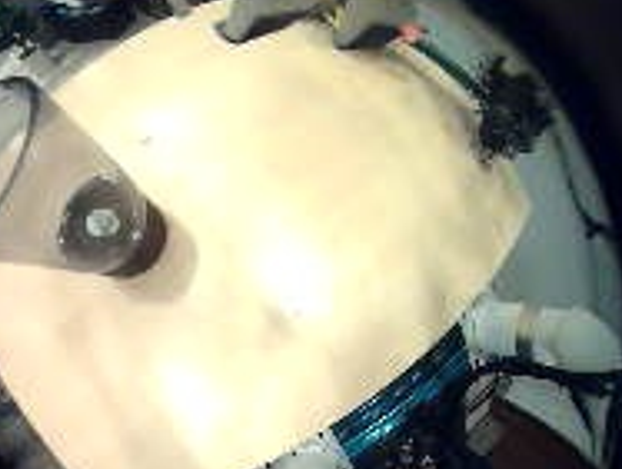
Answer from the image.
[request] How far is it from the spot at column 337, row 241 over to the spot at column 38, row 324 in centimetres?
[reply] 47.6 cm
[request] How far is the spot at column 317, row 291 to the spot at column 384, row 354 in centimetres?
[reply] 14.0 cm
[request] How far from the camera would you say the spot at column 384, row 354 is in centimetres?
[reply] 36.4 cm
[request] what's the real distance the spot at column 344, row 277 to the spot at column 317, row 281
I need it in centimetres.
[reply] 3.9 cm
[request] How far does the spot at column 317, row 281 lie from the point of view of this shot in centimetres?
[reply] 35.4 cm
[request] Camera-to-spot at column 38, row 324 range in centimetres?
[reply] 20.4 cm
